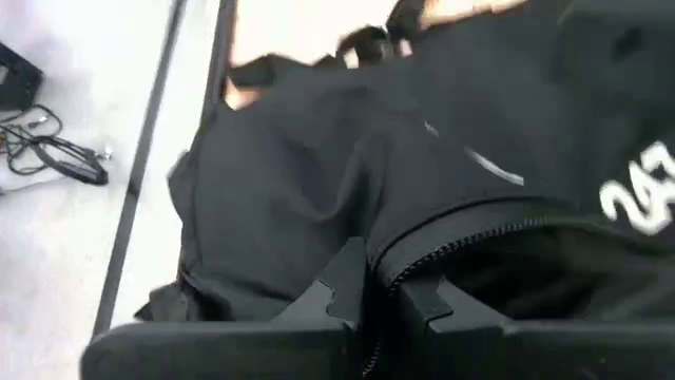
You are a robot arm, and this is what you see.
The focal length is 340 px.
Q: Distance from camera to the surface at (80, 195) minus distance to the surface at (399, 300): what is it (mm)? Reply in plain English.
A: About 1471mm.
Q: the surface at (226, 18) further than 310mm from cam
A: yes
Q: what is distance of the surface at (111, 183) to the camera
Measure in mm. Reply in plain English.
A: It's about 1544mm away.
